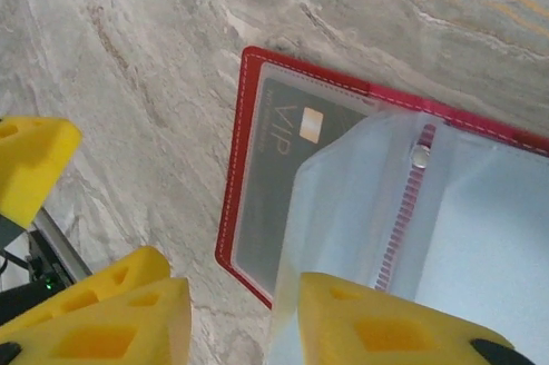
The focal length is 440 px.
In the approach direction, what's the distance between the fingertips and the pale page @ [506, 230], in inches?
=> 0.9 in
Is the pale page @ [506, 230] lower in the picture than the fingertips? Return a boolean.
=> false
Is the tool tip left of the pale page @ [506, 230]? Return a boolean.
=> true
